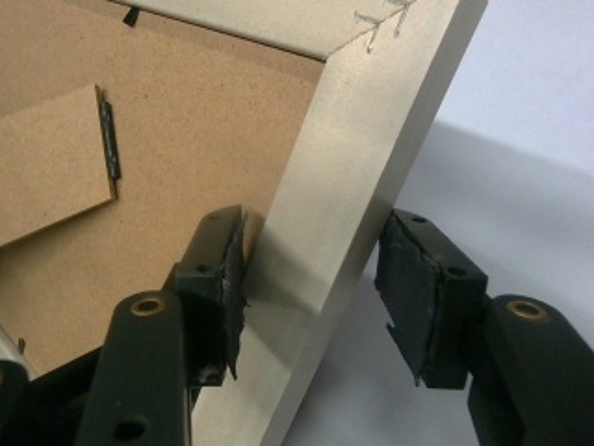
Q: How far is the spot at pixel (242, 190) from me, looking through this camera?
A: 112 millimeters.
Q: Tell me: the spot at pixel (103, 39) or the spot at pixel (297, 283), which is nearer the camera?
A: The spot at pixel (297, 283).
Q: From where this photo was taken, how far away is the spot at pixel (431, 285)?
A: 74 millimeters.
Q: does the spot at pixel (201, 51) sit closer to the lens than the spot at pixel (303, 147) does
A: No.
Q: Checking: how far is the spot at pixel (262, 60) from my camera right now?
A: 106 millimeters.
